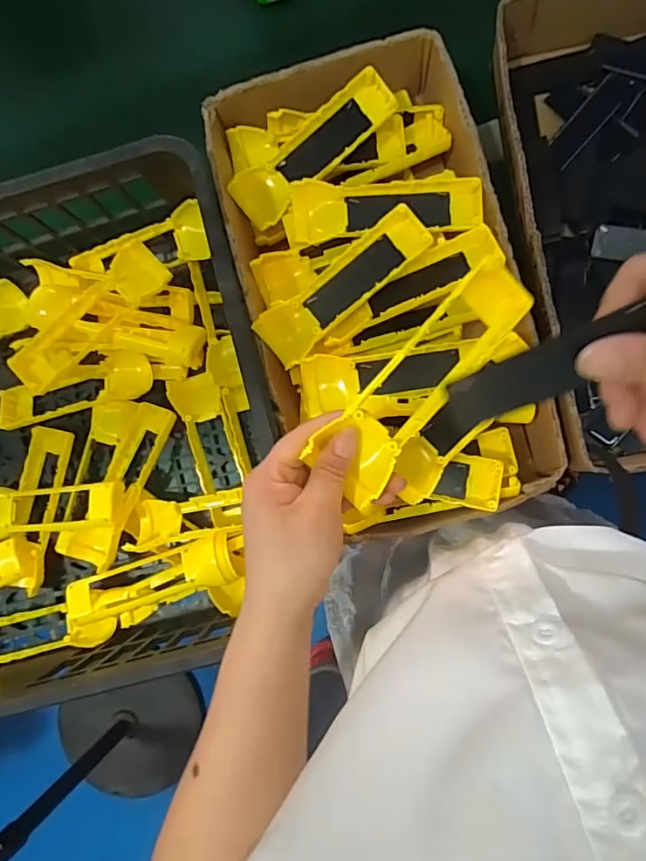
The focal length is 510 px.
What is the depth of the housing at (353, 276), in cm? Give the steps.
Edges: (269, 347), (421, 222)
Actual span: about 16.9 cm
Span in pixels = sqrt((421 - 269)^2 + (347 - 222)^2) = 197 px
Depth = focal length * actual span / span in pixels = 510 * 16.9 / 197 = 43.8 cm
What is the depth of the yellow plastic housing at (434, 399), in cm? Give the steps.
Edges: (519, 284), (348, 502)
Actual span: about 16.6 cm
Span in pixels = sqrt((519 - 348)^2 + (502 - 284)^2) = 277 px
Depth = focal length * actual span / span in pixels = 510 * 16.6 / 277 = 30.6 cm
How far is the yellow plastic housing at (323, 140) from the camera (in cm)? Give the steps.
Edges: (243, 211), (390, 88)
Actual span: about 17.5 cm
Span in pixels = sqrt((390 - 243)^2 + (211 - 88)^2) = 192 px
Depth = focal length * actual span / span in pixels = 510 * 17.5 / 192 = 46.5 cm
